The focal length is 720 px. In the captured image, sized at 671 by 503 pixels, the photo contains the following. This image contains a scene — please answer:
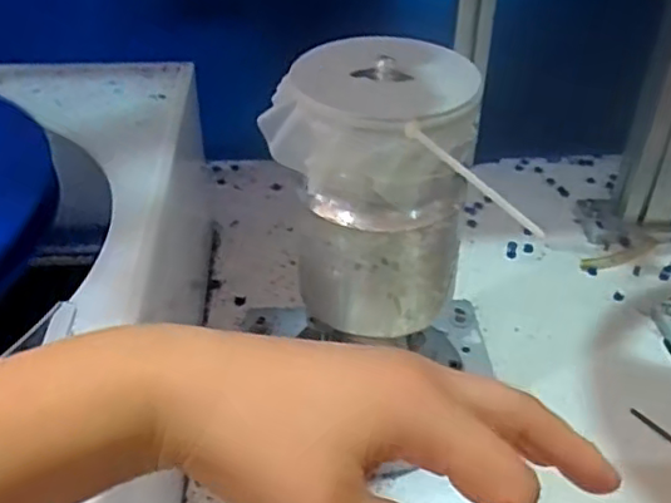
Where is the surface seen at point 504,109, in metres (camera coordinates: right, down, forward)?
(0.207, -0.174, 0.872)

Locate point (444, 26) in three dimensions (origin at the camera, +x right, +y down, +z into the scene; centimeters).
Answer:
(12.0, -24.8, 78.8)

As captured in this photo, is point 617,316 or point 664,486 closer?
point 664,486

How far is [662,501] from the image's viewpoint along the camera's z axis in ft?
1.715

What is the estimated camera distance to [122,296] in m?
0.416

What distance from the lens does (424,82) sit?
39.7cm

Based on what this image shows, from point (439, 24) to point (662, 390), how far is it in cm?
44.6

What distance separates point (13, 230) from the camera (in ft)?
1.371

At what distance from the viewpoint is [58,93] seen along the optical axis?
613 mm

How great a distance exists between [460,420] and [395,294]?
0.218 m

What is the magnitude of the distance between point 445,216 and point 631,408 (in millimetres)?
277

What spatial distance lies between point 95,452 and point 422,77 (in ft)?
0.888

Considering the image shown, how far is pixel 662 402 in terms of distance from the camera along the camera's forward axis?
58.5 cm

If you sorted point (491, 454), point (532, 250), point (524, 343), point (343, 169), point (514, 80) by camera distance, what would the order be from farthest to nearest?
1. point (514, 80)
2. point (532, 250)
3. point (524, 343)
4. point (343, 169)
5. point (491, 454)

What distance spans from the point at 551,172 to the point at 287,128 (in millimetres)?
559

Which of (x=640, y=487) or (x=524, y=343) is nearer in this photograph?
(x=640, y=487)

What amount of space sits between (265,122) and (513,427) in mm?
231

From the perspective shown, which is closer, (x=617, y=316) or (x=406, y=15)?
(x=617, y=316)

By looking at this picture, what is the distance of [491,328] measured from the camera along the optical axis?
65.6cm

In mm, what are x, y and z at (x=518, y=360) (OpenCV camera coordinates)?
(160, 95, 625)

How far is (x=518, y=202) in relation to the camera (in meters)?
0.824

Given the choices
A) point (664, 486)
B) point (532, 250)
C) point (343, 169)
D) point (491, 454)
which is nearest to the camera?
point (491, 454)

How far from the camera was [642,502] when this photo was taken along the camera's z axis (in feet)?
1.712
